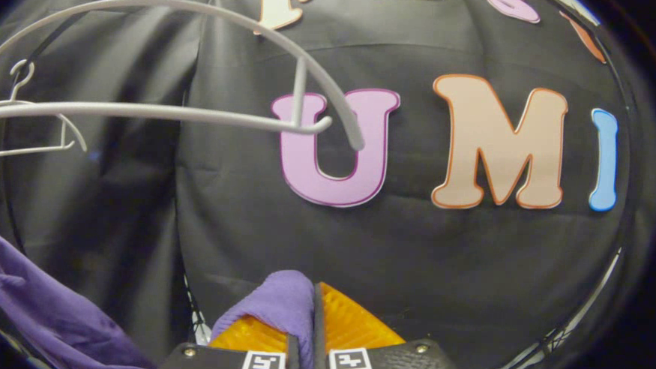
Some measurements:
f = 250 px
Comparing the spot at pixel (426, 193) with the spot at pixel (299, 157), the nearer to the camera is the spot at pixel (426, 193).
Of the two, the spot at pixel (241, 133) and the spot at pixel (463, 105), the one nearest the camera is the spot at pixel (463, 105).
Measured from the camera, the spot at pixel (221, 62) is 60.2 centimeters away.
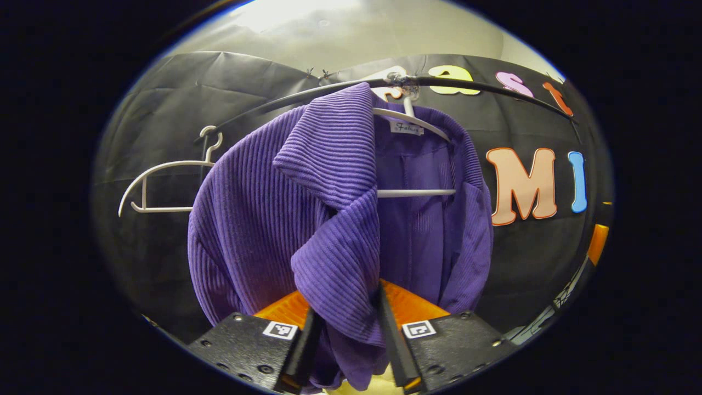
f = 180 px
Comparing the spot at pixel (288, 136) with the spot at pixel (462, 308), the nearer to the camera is the spot at pixel (288, 136).
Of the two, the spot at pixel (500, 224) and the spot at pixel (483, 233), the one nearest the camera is the spot at pixel (483, 233).
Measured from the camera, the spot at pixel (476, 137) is 45.2 centimeters away.
